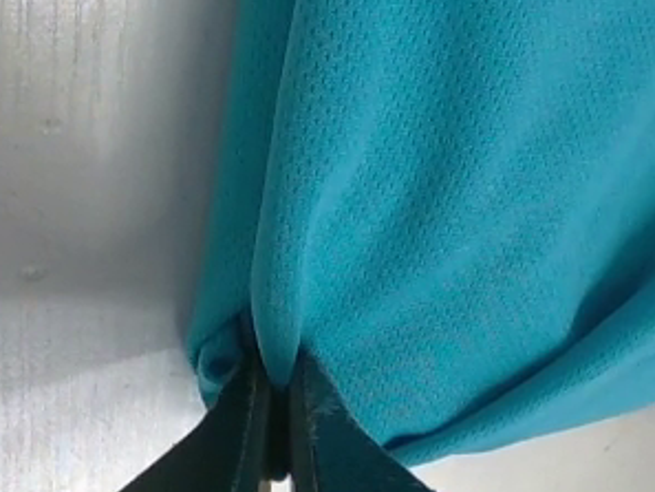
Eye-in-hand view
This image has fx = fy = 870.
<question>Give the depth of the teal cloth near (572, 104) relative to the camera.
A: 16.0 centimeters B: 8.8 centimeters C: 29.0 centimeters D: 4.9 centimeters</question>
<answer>A: 16.0 centimeters</answer>
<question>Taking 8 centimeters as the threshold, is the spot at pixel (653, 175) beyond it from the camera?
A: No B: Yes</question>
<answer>B: Yes</answer>
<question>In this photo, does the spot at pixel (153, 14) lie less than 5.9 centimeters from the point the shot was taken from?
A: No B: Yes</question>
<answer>A: No</answer>
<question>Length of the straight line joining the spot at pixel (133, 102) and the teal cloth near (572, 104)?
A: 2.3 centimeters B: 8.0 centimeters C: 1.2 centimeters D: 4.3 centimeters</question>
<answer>B: 8.0 centimeters</answer>
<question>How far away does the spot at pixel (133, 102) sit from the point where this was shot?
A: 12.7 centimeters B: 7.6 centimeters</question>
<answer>A: 12.7 centimeters</answer>
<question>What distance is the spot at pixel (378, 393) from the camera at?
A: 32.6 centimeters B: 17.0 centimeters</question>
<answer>B: 17.0 centimeters</answer>
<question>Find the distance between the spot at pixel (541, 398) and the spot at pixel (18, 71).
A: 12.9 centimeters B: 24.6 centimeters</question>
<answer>A: 12.9 centimeters</answer>
